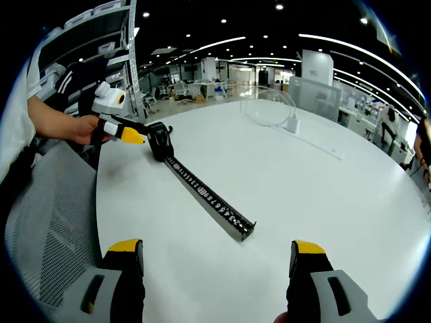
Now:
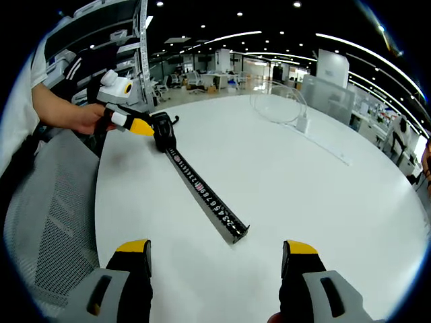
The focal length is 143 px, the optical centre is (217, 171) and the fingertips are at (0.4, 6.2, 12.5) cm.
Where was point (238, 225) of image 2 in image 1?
[244, 223]
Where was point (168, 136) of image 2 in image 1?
[166, 145]
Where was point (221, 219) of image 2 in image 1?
[227, 219]
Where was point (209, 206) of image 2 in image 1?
[214, 208]
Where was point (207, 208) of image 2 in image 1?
[213, 211]
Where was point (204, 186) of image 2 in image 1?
[207, 190]
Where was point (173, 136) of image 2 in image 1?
[170, 145]
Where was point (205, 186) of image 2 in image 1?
[208, 190]
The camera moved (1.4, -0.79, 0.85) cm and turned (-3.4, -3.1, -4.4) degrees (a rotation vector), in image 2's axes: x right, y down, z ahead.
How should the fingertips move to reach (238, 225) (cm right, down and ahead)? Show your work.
In image 1: (244, 223)
Lens distortion: small
Corrected for the turn = (244, 223) rotated by (3.4, 3.1, 4.4) degrees = (248, 216)
Shift in x = 248 − 238 = 10 px
Pixels from centre = 248 − 217 = 31 px
Depth = (focal length × move right − pixels from centre × move ahead) / shift = (143 × 1.4 − 31 × 0.85) / 10 = (200.2 − 26.35) / 10 = 173.85 / 10 = 17.4 cm
Right of the camera ≈ 2.6 cm
Down from the camera ≈ 7.1 cm
Offset = (right, down, depth) − fingertips = (2.6, 7.1, 17.4) − (0.4, 6.2, 12.5) = (2.2, 0.9, 4.9) cm
Between the fingers? no
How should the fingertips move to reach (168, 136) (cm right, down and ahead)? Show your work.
In image 1: (166, 145)
Lens distortion: small
Corrected for the turn = (166, 145) rotated by (3.4, 3.1, 4.4) degrees = (176, 133)
Shift in x = 176 − 168 = 8 px, too small to triangulate
Estimated depth ≈ 30.7 cm
Right of the camera ≈ -11.3 cm
Down from the camera ≈ -8.0 cm
Offset = (right, down, depth) − fingertips = (-11.3, -8.0, 30.7) − (0.4, 6.2, 12.5) = (-11.7, -14.2, 18.2) cm
Between the fingers? no
